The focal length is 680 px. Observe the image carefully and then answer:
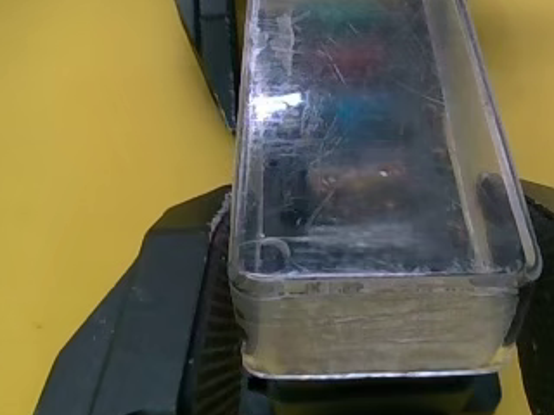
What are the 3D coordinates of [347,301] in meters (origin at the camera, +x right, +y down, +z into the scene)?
(0.008, 0.010, 0.076)

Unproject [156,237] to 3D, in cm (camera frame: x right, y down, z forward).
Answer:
(-1.4, 0.3, 7.8)

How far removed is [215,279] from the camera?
2.96 inches

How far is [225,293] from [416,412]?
0.056 meters

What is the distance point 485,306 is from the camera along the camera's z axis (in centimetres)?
7.6

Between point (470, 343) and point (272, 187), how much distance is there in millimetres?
31

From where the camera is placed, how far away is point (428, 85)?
0.105m

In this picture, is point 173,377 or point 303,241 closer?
point 173,377

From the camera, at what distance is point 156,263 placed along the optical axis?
74mm

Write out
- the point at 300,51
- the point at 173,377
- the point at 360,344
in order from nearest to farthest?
the point at 173,377 → the point at 360,344 → the point at 300,51

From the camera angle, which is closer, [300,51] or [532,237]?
[532,237]

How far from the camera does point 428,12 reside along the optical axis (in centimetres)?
11.6

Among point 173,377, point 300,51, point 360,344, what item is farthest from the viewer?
point 300,51

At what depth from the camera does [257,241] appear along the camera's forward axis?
8.4 cm

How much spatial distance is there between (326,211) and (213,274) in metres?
0.020

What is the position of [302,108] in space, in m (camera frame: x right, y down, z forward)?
(0.004, -0.015, 0.101)

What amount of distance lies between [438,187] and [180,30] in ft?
0.394

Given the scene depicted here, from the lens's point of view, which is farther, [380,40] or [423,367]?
[380,40]

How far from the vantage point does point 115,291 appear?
2.77 inches

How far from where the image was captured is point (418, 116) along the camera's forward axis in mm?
101

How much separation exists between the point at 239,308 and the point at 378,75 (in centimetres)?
4.7

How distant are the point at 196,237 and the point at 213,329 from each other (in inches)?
0.47

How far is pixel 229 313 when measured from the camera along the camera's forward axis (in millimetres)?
81
